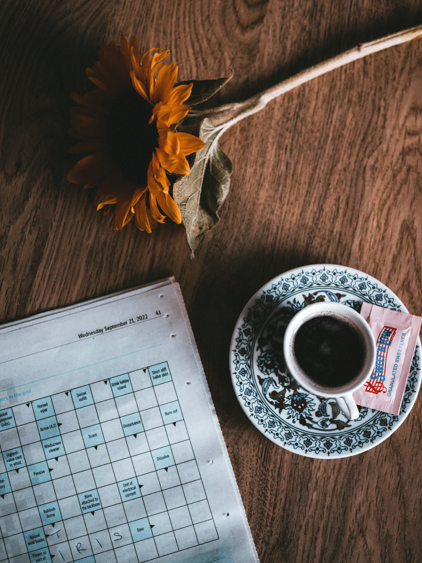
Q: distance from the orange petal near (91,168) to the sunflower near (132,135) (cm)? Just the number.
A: 4.2
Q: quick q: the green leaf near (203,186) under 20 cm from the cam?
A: No
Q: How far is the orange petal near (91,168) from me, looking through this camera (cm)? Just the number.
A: 32.2
